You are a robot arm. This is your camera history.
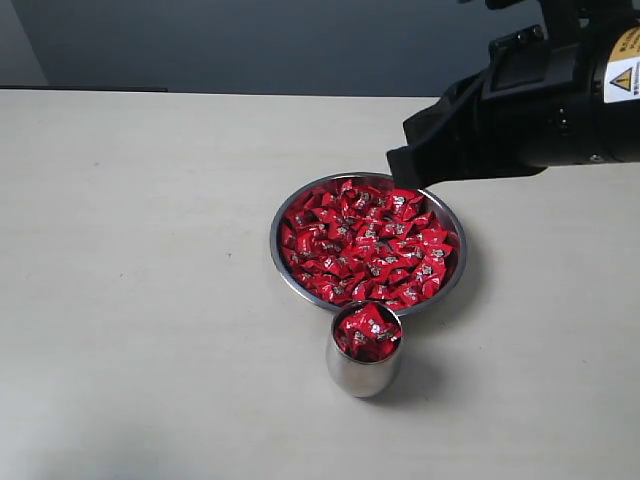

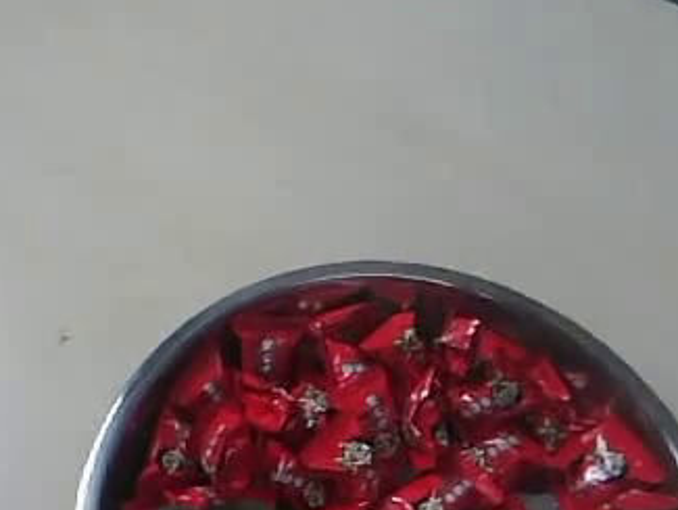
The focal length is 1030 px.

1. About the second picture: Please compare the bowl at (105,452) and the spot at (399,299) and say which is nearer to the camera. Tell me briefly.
The bowl at (105,452), it seems.
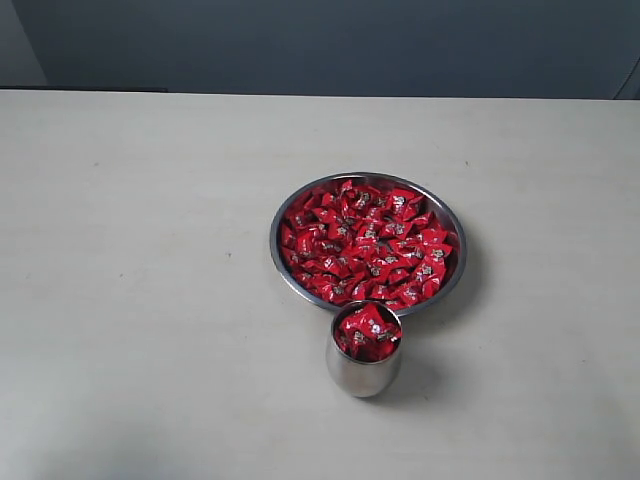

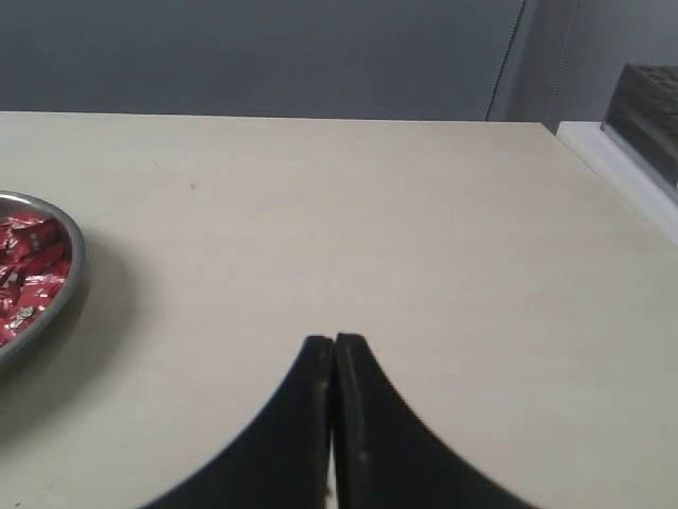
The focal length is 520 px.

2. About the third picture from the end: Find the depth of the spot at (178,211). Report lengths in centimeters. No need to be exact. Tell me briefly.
The depth is 49 centimetres.
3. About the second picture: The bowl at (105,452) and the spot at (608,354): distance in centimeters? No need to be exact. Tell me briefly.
I'd say 20 centimetres.
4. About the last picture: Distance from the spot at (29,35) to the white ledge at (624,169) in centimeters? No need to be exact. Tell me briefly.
It comes to 85 centimetres.
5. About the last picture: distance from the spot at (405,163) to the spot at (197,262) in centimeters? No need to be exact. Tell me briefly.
Straight line: 27 centimetres.
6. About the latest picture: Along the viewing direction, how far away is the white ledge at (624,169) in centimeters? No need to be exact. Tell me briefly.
Roughly 59 centimetres.
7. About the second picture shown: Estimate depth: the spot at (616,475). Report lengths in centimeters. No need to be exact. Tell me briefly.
Close to 41 centimetres.
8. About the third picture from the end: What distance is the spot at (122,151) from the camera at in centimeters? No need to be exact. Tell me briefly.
51 centimetres, roughly.
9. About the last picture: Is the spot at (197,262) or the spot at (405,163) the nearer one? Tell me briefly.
That's the spot at (197,262).
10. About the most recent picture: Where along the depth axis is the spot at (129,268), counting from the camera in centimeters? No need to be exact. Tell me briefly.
Its depth is about 41 centimetres.
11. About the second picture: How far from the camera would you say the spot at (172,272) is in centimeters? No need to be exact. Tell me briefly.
Maybe 47 centimetres.
